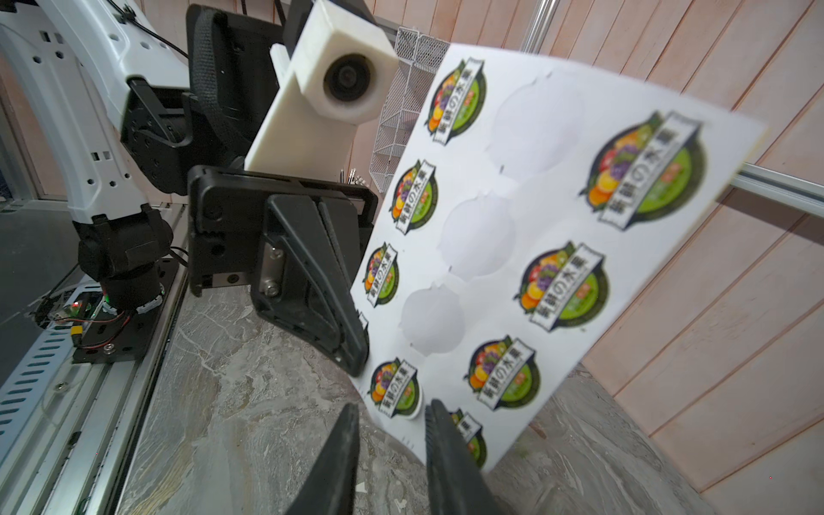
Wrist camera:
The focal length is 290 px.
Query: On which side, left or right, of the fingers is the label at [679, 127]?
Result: Should be right.
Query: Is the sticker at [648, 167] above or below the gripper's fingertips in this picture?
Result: The sticker at [648, 167] appears above the gripper's fingertips in the picture.
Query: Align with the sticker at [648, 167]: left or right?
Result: From what I can see, right.
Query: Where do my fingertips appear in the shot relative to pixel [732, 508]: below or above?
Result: In the shot, the fingertips are above pixel [732, 508].
